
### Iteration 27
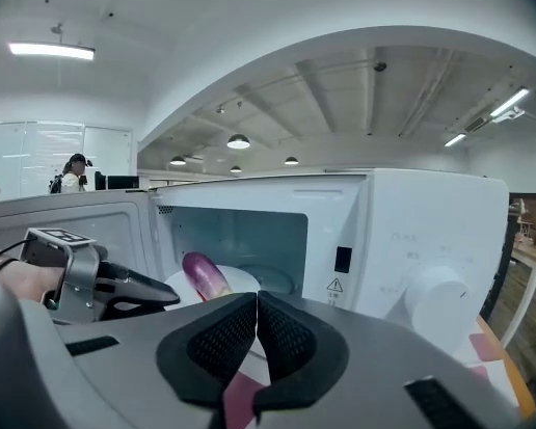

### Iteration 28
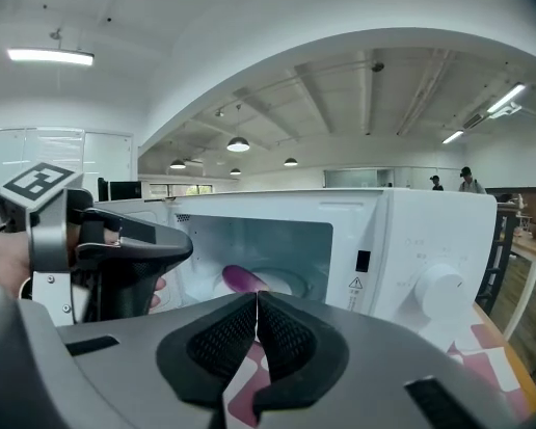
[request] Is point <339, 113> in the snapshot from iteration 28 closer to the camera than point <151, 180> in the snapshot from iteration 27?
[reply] yes
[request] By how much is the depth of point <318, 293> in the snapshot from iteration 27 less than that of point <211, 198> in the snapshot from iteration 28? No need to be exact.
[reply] 0.1 m
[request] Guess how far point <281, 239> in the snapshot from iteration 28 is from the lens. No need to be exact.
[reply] 0.4 m
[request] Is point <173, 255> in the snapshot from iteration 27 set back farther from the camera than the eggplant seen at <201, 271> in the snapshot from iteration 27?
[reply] yes
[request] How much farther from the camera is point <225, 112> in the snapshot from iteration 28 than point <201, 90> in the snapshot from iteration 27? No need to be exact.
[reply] 2.2 m
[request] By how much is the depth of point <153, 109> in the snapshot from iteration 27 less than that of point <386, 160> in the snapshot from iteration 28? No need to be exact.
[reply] 2.4 m
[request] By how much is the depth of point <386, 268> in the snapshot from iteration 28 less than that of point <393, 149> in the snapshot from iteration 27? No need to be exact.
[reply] 4.1 m
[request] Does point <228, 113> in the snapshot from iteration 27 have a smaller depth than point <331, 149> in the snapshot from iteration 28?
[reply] yes
